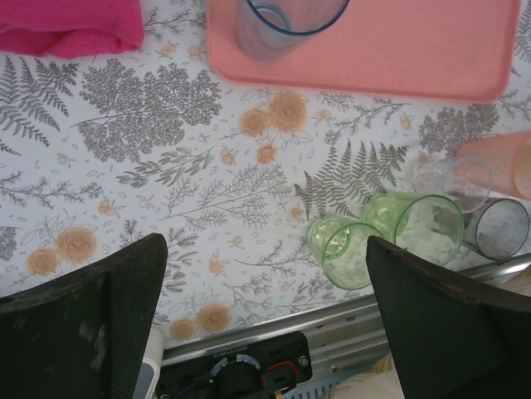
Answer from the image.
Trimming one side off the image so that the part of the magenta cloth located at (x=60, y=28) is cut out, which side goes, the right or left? left
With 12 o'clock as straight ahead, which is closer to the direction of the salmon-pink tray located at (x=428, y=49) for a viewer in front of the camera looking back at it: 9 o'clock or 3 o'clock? 9 o'clock
